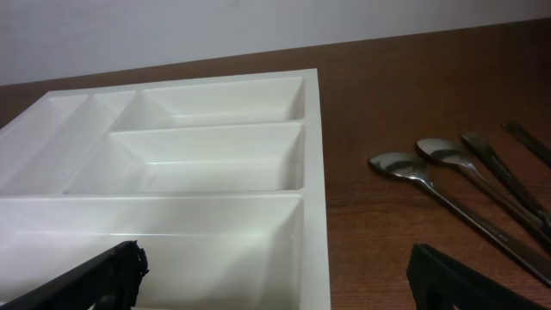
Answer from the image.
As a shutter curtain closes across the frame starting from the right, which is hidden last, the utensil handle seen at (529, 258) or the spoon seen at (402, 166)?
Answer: the spoon
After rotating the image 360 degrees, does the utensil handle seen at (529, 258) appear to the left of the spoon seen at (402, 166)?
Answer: no
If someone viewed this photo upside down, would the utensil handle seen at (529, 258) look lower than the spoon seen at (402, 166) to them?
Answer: no
